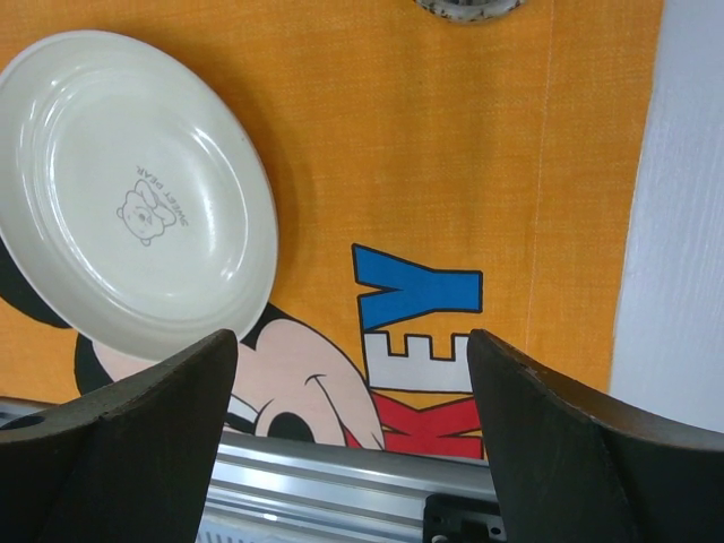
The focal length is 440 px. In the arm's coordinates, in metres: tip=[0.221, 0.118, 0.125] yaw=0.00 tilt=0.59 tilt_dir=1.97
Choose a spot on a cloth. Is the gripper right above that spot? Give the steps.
Cloth: pixel (450, 163)
Spot straight below the gripper: (402, 247)
Error right in the picture ≈ 0.023 m
Error up in the picture ≈ 0.048 m
Picture right, in the arm's axes = (cos(yaw), sin(yaw)) = (cos(0.00), sin(0.00)) = (1.000, 0.000)
Picture up, in the arm's axes = (-sin(yaw), cos(yaw)) = (0.000, 1.000)
Move = error right · picture right + error up · picture up = 0.023 · (1.000, 0.000) + 0.048 · (0.000, 1.000) = (0.023, 0.048) m
New position = tip + move = (0.221, 0.118) + (0.023, 0.048) = (0.244, 0.166) m
Distance to move = √(0.023² + 0.048²) = 0.053 m
Lined up (within 0.02 m)? 0.053 ≥ 0.02, so no
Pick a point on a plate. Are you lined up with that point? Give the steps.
Plate: pixel (139, 217)
Spot straight below the gripper: (402, 247)
Error right in the picture ≈ -0.171 m
Error up in the picture ≈ 0.007 m
Picture right, in the arm's axes = (cos(yaw), sin(yaw)) = (cos(0.00), sin(0.00)) = (1.000, 0.000)
Picture up, in the arm's axes = (-sin(yaw), cos(yaw)) = (0.000, 1.000)
Move = error right · picture right + error up · picture up = -0.171 · (1.000, 0.000) + 0.007 · (0.000, 1.000) = (-0.171, 0.007) m
New position = tip + move = (0.221, 0.118) + (-0.171, 0.007) = (0.050, 0.125) m
Distance to move = √((-0.171)² + 0.007²) = 0.171 m
Lined up (within 0.02 m)? 0.171 ≥ 0.02, so no
